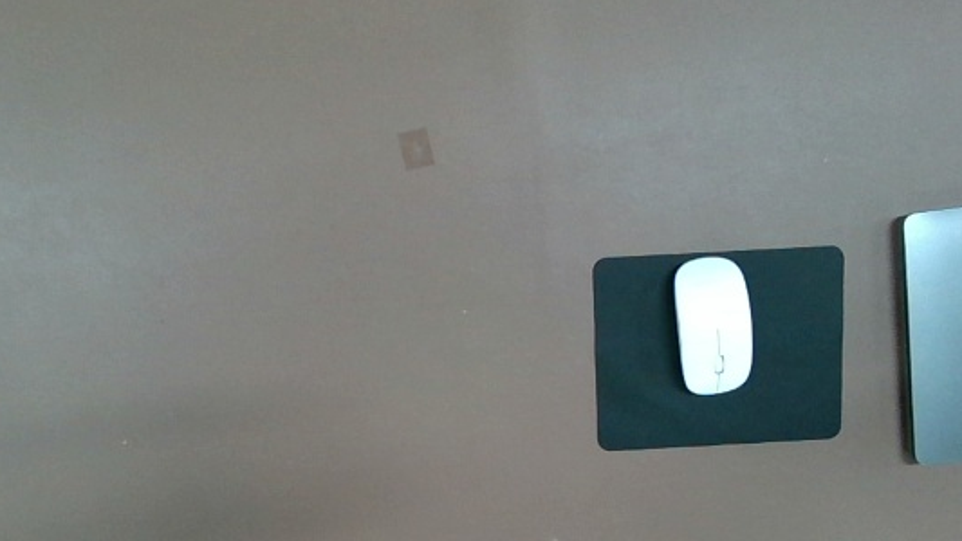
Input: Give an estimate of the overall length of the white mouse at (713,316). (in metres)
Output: 0.110 m.
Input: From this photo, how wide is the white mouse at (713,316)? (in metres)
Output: 0.060 m.
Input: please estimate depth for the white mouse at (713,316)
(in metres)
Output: 0.562 m.
